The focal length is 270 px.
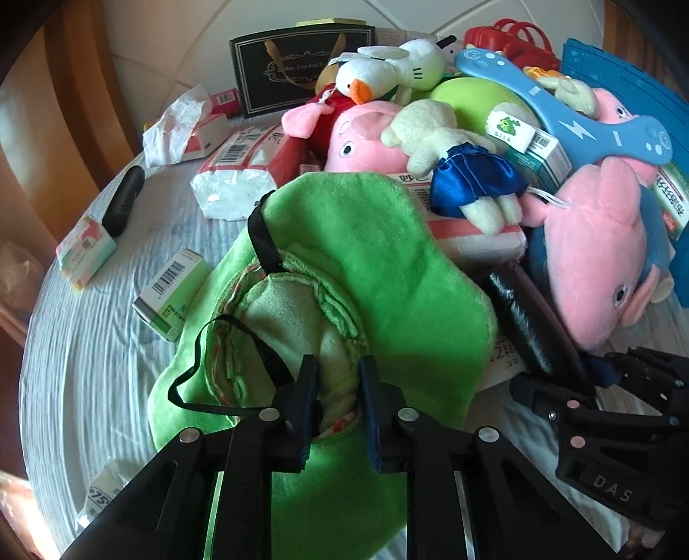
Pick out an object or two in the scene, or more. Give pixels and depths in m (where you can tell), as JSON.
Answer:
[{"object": "blue crate", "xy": [625, 73]}, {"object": "white tablecloth", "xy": [86, 345]}, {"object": "green plush hat", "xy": [379, 267], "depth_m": 0.125}]

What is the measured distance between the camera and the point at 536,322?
10.9cm

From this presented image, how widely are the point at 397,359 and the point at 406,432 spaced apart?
0.192 ft

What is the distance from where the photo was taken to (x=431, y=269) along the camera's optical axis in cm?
12.3

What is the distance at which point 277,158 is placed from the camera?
0.633 feet

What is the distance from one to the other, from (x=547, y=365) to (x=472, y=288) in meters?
0.058

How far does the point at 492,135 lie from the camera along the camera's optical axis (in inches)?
5.67

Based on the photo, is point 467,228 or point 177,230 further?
point 177,230

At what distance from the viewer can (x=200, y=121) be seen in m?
0.287

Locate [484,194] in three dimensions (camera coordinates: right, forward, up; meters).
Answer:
(0.078, 0.120, 0.054)

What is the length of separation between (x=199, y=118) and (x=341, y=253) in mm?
347

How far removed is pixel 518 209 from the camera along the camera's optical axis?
125mm

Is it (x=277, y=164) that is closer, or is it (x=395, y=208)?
(x=395, y=208)

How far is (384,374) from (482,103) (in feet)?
0.688

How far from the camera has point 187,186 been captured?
27.9 cm

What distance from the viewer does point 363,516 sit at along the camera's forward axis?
0.283 ft

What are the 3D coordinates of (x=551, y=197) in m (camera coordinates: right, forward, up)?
(0.139, 0.123, 0.063)

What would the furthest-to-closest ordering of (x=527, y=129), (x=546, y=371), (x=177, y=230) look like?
(x=177, y=230) → (x=527, y=129) → (x=546, y=371)
